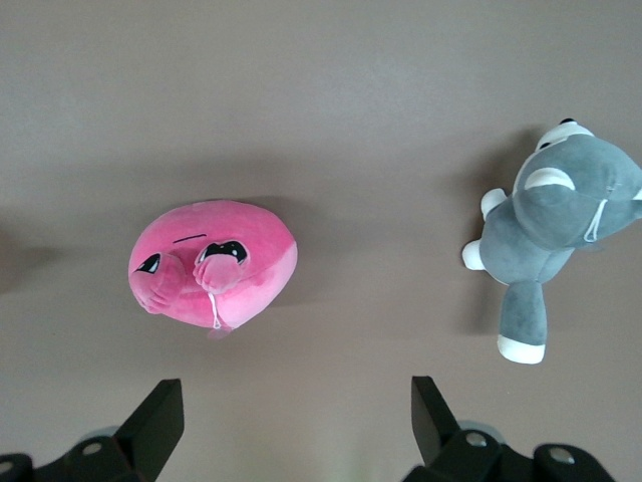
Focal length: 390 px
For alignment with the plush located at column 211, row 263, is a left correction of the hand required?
Yes.
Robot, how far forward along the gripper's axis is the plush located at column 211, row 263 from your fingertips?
Approximately 17.6 centimeters.
